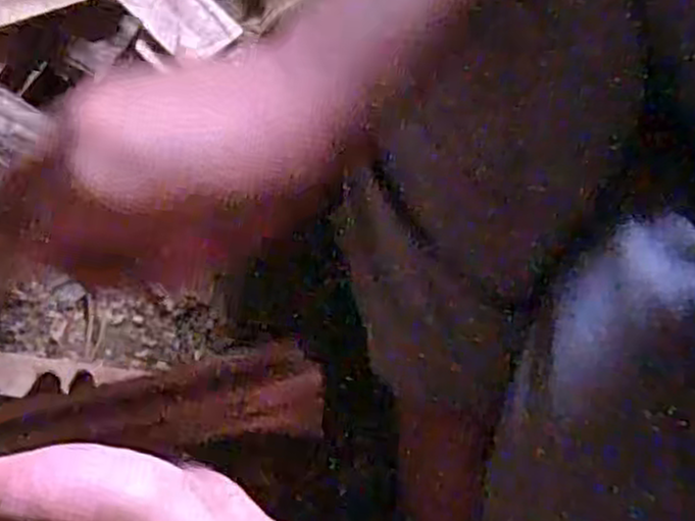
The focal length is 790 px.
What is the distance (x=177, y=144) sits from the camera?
29.4 cm

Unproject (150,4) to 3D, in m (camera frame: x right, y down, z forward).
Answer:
(-0.143, -0.185, 0.537)

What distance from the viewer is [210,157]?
0.981 feet

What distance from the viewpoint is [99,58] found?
1.445 ft

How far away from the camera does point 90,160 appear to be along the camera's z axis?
0.277 m

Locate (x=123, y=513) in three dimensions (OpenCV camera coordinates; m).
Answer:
(-0.080, 0.087, 0.283)

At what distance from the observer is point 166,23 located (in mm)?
537

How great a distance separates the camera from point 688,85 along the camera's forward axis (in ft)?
1.308

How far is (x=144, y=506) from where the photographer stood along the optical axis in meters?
0.288

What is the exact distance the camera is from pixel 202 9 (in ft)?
1.805

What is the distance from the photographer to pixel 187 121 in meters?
0.298
